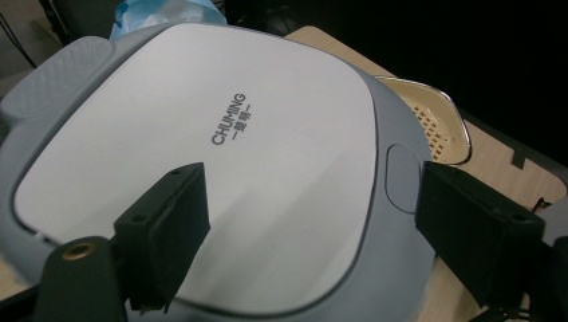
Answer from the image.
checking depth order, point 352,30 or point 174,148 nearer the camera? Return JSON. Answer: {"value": "point 174,148"}
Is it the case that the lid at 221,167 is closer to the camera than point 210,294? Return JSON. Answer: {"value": false}
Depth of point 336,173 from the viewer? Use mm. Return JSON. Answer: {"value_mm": 127}
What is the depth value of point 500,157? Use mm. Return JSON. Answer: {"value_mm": 543}
